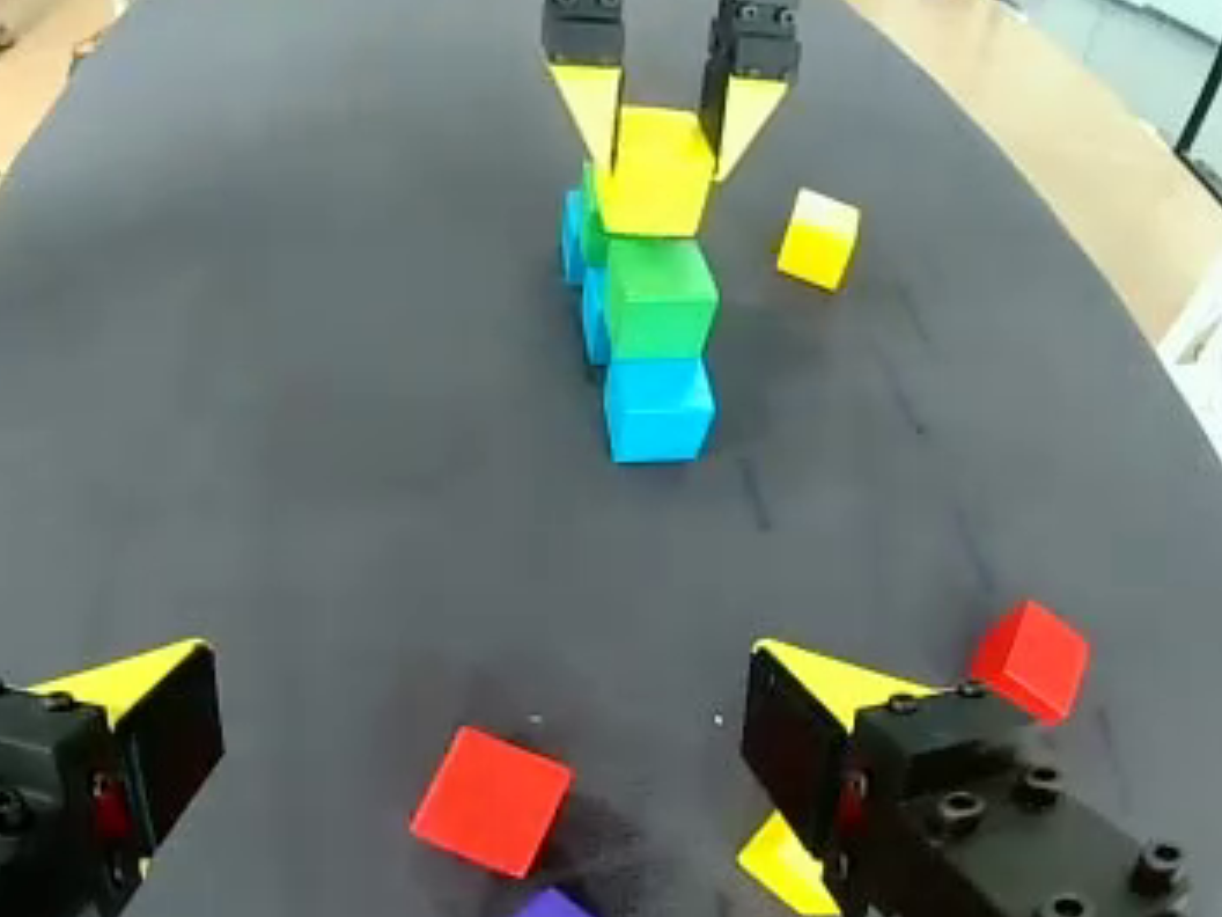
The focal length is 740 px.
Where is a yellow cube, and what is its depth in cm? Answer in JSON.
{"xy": [821, 230], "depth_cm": 29.9}
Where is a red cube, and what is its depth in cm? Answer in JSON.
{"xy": [491, 804], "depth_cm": 15.7}
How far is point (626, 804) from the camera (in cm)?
18.2
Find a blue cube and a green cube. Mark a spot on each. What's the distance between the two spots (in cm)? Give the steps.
Blue cube: at (661, 404), depth ≈ 23.5 cm
Green cube: at (661, 279), depth ≈ 22.8 cm
Offset across the image ≈ 4.0 cm
Depth offset = 23.5 - 22.8 = 0.7 cm
Total distance = sqrt(offset across the image^2 + depth offset^2) = sqrt(4.0^2 + 0.7^2) = 4.1 cm
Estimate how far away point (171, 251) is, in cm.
32.6
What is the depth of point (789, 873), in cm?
15.6
